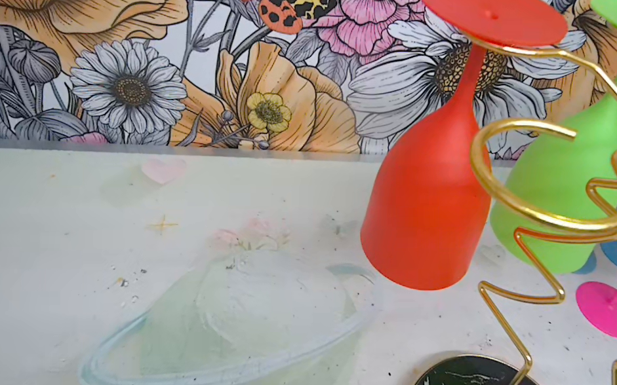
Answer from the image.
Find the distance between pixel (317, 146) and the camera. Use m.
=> 0.670 m
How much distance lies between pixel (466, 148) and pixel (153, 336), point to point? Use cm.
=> 32.0 cm
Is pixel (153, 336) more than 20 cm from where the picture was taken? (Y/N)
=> Y
